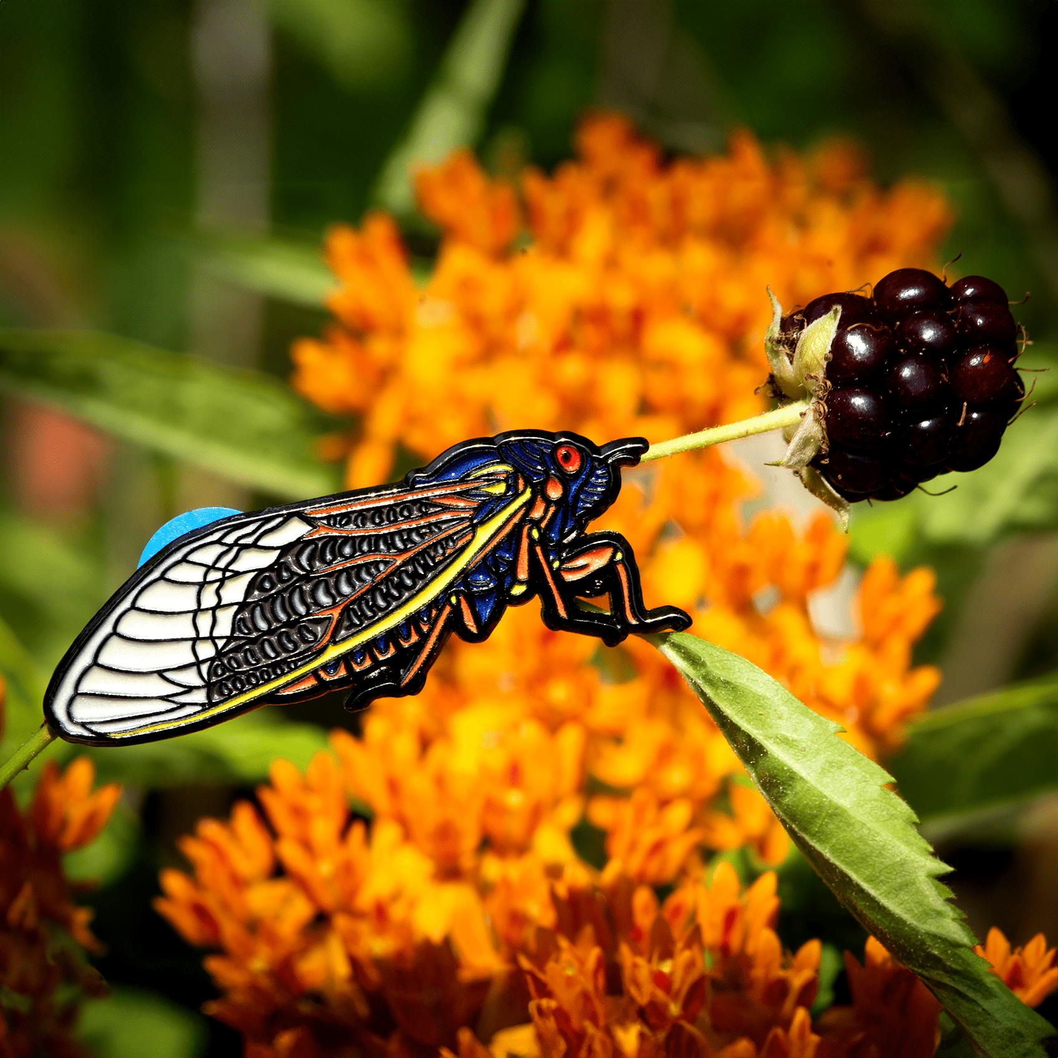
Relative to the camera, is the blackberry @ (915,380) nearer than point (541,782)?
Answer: yes
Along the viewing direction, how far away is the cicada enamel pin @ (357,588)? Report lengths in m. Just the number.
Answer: 0.132
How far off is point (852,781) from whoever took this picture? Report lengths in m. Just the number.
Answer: 0.135
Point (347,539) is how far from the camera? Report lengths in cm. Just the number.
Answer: 13.3
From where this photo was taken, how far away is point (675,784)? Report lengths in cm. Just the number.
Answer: 18.4
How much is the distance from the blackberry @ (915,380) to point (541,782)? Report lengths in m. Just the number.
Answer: 0.068
